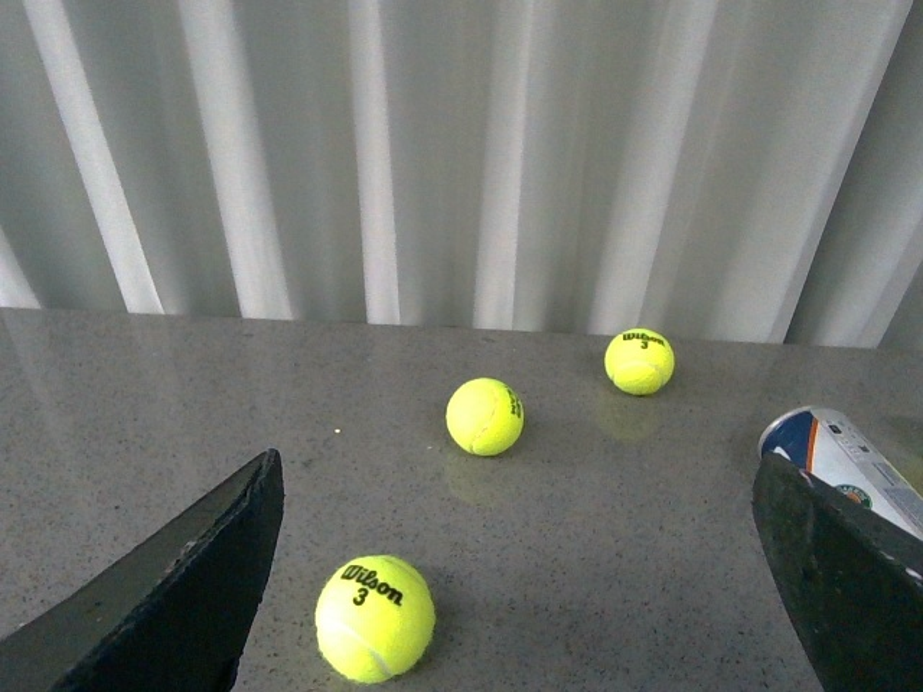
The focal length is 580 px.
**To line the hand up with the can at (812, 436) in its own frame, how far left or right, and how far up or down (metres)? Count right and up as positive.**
[+0.237, -0.180]

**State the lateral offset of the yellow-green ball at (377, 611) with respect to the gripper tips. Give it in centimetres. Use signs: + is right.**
-5.4

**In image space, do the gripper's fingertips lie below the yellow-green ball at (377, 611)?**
no

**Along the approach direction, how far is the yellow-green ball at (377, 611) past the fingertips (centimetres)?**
12.1

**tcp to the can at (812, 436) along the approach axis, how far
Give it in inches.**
9.4

